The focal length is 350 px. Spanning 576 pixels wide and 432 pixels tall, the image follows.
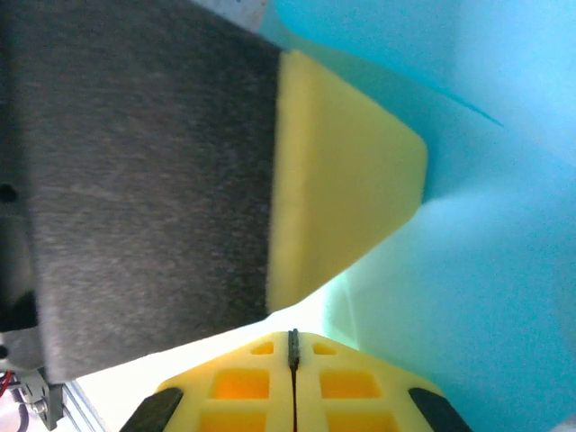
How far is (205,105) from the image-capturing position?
41 mm

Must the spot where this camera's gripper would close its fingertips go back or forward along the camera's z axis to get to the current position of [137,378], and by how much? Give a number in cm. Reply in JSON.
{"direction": "forward", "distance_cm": 9.7}

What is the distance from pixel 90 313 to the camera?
0.154 ft

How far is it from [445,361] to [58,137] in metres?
0.085

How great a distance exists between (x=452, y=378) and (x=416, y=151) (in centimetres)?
5.3

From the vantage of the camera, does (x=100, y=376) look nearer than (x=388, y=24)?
No

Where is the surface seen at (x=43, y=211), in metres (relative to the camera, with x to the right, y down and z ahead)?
(-0.030, -0.001, 0.043)

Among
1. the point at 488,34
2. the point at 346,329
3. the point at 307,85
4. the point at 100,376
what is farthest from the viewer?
the point at 100,376

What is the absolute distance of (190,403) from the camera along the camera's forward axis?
58 millimetres

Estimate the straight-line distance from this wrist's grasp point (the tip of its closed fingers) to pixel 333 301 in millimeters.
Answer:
16

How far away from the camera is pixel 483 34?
0.062 metres

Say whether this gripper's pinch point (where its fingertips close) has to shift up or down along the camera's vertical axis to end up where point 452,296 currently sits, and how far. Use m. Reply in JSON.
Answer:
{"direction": "up", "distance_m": 0.018}

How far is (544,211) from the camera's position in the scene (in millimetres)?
63

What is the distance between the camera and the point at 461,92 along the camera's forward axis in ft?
0.219

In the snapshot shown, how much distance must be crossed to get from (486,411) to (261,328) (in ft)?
0.220

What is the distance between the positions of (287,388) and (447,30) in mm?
72

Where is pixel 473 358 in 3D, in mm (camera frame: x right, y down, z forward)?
(40, 30, 76)

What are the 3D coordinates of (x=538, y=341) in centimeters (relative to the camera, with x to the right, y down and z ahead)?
(4.8, 2.4, 6.8)

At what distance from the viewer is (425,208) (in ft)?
0.248

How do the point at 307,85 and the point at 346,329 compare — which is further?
the point at 346,329

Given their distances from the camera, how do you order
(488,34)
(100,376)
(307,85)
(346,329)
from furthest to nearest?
(100,376) → (346,329) → (488,34) → (307,85)

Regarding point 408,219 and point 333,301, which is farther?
point 333,301

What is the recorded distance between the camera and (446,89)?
6.8 cm

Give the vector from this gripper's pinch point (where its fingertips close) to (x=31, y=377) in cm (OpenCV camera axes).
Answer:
(-23.2, 10.6, 21.8)

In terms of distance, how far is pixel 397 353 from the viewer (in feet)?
0.287

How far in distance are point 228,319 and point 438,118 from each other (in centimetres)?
5.5
